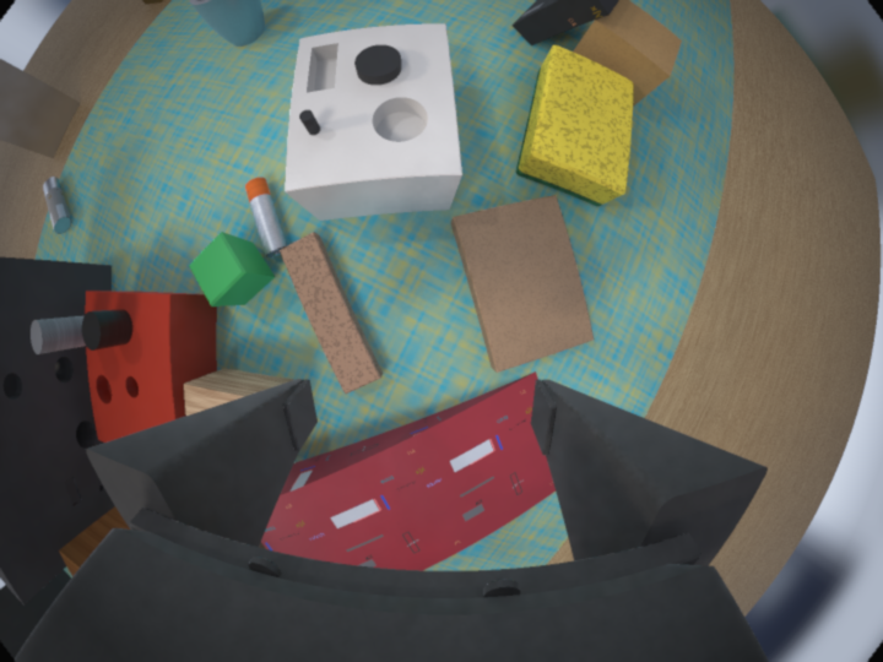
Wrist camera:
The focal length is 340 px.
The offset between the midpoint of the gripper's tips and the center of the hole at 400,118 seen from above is 119 millimeters.
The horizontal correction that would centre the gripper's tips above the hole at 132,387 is 174 millimeters.
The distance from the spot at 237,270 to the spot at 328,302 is 53 millimeters.
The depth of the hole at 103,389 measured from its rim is 11 millimeters.
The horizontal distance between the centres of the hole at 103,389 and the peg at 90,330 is 50 millimeters.
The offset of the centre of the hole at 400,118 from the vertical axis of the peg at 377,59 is 33 millimeters.
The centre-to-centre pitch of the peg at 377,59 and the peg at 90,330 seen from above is 199 millimeters.
